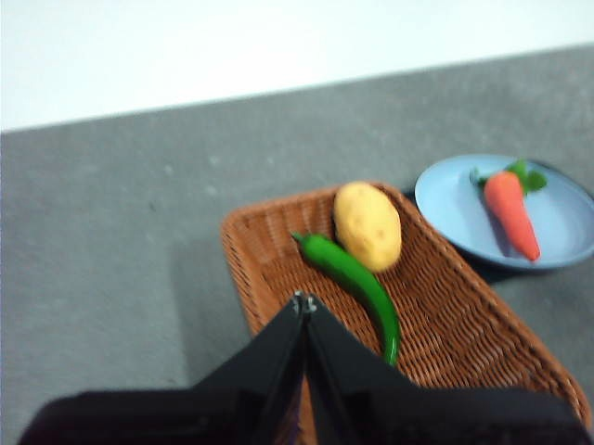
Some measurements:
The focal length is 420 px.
camera distance difference the spot at <416, 41> vs the spot at <424, 252>	43.6 cm
Distance (the spot at <424, 252>, the spot at <416, 41>)	59.3 cm
the spot at <262, 95> range from camera	78.1 cm
point-to-point distance the spot at <370, 229>–the spot at <210, 68>	48.3 cm
